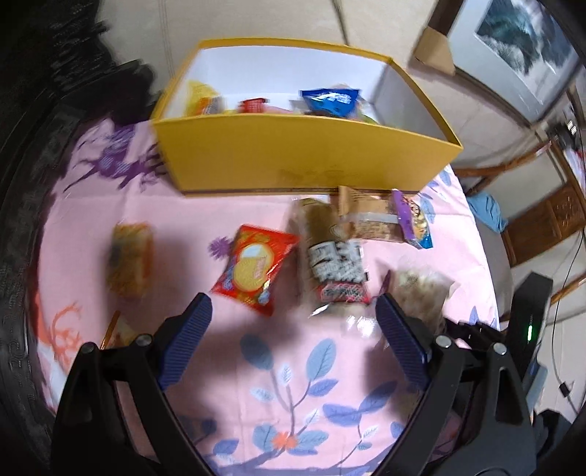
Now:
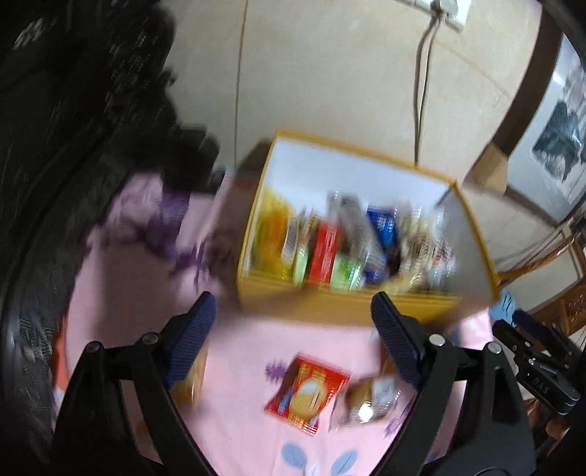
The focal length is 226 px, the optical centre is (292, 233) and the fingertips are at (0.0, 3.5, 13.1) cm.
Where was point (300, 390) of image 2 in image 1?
[242, 256]
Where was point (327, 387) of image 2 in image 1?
[274, 251]
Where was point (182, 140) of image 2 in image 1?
[119, 71]
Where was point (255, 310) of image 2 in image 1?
[194, 189]
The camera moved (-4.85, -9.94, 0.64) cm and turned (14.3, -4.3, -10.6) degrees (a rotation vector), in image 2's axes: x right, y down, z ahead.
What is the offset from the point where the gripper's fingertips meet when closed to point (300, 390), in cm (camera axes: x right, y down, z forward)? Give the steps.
Match in image 1: (242, 256)
Lens distortion: too large to triangulate
Depth by eye ≈ 19.5 cm
Right of the camera ≈ 0.9 cm
Down from the camera ≈ 16.6 cm
Offset = (right, down, depth) − fingertips = (0.9, 16.6, 19.5) − (0.0, 3.5, 13.1) = (0.9, 13.1, 6.4) cm
Between the fingers? no
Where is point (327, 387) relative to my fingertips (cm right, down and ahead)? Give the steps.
Match in image 1: (274, 251)
Lens distortion: too large to triangulate
Depth by eye ≈ 20.1 cm
Right of the camera ≈ 3.8 cm
Down from the camera ≈ 16.8 cm
Offset = (right, down, depth) − fingertips = (3.8, 16.8, 20.1) − (0.0, 3.5, 13.1) = (3.8, 13.3, 7.0) cm
Between the fingers? no
